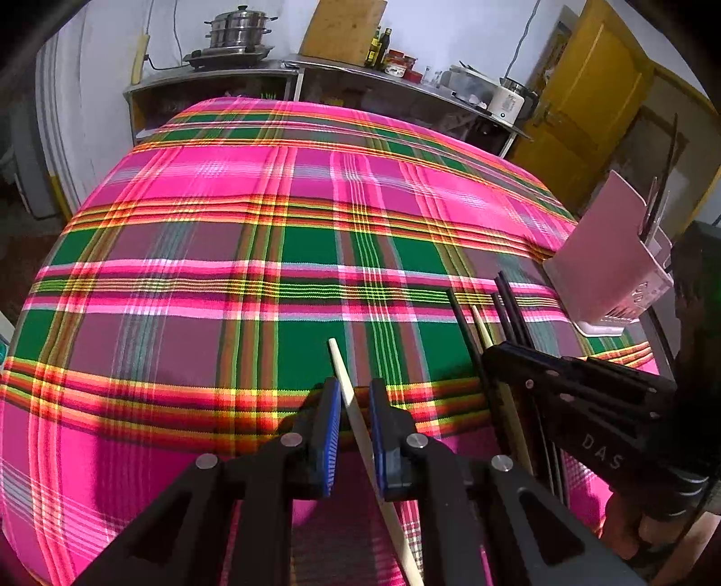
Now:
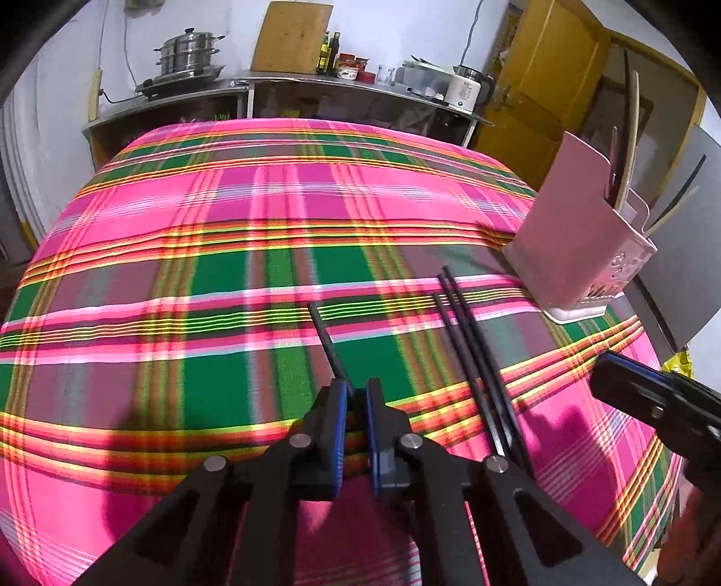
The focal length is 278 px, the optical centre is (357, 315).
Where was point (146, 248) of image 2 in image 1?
[227, 210]
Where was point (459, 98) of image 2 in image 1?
[502, 110]
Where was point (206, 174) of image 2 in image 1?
[280, 149]
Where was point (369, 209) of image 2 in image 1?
[437, 210]
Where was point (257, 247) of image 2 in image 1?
[342, 227]
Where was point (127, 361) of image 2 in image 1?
[214, 317]
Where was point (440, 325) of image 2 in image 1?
[498, 321]
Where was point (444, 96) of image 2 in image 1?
[487, 105]
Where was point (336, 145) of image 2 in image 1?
[400, 143]
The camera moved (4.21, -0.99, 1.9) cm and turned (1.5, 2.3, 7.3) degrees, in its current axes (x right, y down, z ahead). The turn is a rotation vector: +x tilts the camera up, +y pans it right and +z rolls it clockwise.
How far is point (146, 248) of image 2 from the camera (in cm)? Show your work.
In image 1: (227, 210)
Lens distortion: too large to triangulate
Depth by eye: about 15.1 cm
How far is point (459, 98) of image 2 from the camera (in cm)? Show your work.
In image 1: (502, 110)
Lens distortion: too large to triangulate
Depth by eye: about 89.8 cm
